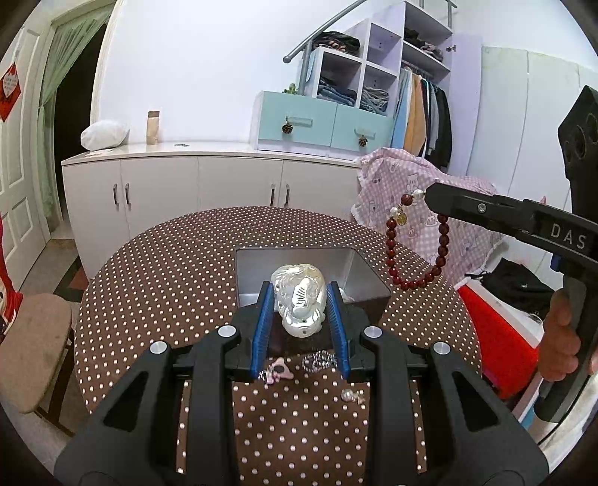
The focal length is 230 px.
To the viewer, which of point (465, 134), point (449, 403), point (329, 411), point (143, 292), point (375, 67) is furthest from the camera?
point (465, 134)

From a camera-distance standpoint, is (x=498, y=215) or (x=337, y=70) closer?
(x=498, y=215)

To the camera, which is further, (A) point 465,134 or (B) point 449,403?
(A) point 465,134

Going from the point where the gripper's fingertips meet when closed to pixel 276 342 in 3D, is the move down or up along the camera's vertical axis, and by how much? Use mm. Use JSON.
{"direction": "down", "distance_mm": 61}

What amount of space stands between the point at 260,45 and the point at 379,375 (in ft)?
5.038

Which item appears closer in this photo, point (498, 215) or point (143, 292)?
point (498, 215)

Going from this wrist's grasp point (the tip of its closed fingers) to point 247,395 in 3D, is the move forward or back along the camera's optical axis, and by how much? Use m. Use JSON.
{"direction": "forward", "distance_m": 0.022}

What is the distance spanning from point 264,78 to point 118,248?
4.078 ft

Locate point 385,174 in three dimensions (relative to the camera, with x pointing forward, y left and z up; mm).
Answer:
(1040, -409, 275)

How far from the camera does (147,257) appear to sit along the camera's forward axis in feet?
0.954

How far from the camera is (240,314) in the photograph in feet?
0.299

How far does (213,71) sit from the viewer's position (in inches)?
41.07

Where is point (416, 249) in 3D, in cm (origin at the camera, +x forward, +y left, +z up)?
(81.0, -44.8, -7.0)

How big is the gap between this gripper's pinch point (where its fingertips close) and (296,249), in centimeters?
12.5

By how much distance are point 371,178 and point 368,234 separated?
2.281 feet

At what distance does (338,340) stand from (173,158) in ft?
3.248

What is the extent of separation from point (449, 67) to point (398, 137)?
81.1 cm

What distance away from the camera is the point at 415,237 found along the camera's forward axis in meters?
0.848

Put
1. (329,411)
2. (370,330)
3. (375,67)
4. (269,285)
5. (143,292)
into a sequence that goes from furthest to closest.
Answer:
(375,67) → (143,292) → (329,411) → (269,285) → (370,330)

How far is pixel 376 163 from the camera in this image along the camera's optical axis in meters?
1.078

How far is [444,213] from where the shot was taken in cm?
12.0

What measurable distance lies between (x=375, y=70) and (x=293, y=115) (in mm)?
584

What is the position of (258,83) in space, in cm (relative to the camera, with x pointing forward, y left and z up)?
(115.0, 25.1, 87.6)

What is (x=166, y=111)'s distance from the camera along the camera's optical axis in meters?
1.069

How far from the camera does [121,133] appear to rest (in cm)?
95.2

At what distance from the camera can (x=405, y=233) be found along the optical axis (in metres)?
0.923

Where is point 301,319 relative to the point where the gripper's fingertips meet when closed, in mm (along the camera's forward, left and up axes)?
(-14, 0, -12)
